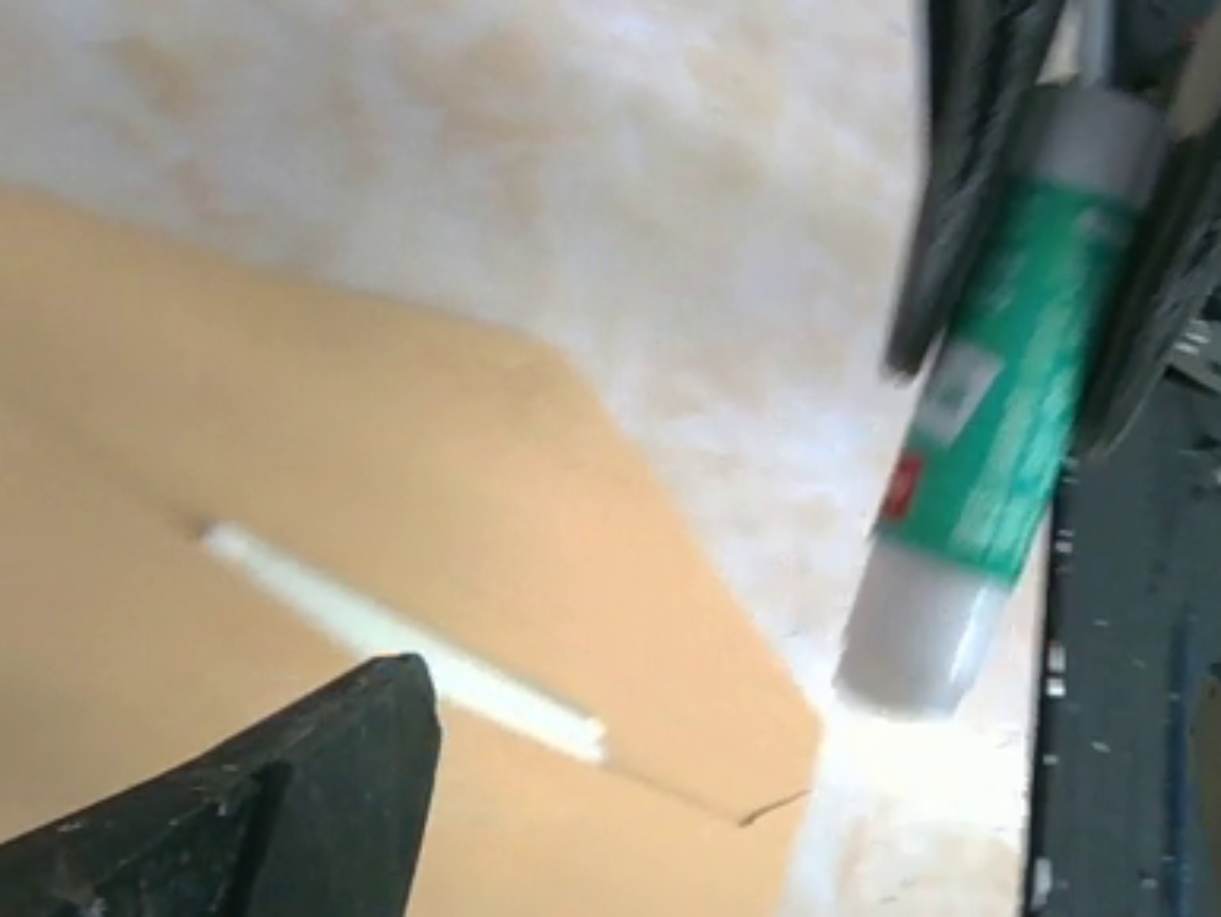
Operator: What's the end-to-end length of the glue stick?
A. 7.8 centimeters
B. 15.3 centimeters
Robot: A
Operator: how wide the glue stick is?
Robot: 1.8 centimeters
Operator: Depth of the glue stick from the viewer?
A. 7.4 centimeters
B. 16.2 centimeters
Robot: B
